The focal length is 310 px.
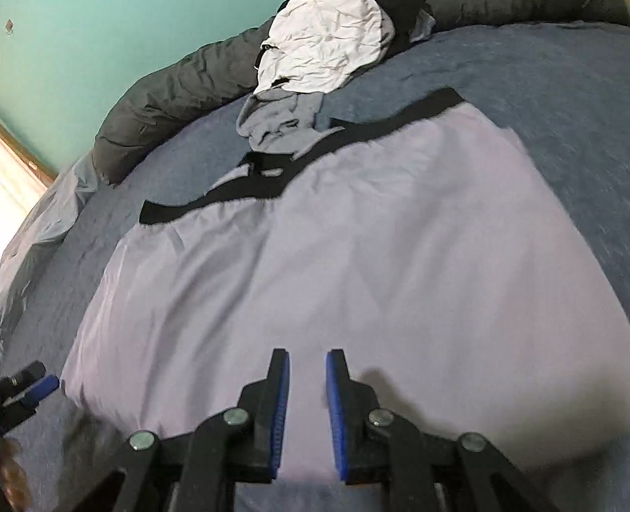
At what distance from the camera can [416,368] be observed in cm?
12.1

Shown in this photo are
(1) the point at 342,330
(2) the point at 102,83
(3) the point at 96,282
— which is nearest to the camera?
(1) the point at 342,330

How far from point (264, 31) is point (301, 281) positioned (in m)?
0.795

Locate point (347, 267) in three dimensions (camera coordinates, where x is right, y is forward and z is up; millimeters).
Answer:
(19, 175, -7)

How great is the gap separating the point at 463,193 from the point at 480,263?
0.186 ft

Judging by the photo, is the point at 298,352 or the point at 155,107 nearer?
the point at 298,352

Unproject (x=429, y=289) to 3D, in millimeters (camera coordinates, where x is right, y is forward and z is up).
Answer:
(58, 145, -16)

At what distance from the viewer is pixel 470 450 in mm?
54

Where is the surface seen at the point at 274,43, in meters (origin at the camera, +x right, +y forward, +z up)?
(-0.090, 0.588, 0.502)

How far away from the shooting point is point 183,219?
0.312m

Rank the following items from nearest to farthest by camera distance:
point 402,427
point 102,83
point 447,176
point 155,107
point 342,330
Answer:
point 402,427 → point 342,330 → point 447,176 → point 155,107 → point 102,83

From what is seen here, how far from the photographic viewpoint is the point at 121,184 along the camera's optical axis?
760mm

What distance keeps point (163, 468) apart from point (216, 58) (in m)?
0.878

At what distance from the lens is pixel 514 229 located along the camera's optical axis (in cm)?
14.1

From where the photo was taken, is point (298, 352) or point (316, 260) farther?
point (316, 260)

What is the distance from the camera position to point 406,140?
235 millimetres

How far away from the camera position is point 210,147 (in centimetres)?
54.6

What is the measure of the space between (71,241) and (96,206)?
0.139 meters

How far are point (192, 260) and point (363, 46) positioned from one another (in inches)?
20.82

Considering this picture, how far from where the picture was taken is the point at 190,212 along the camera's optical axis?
32.1 centimetres

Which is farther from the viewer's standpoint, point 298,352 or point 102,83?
point 102,83

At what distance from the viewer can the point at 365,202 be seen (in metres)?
0.206

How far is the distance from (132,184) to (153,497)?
812 millimetres
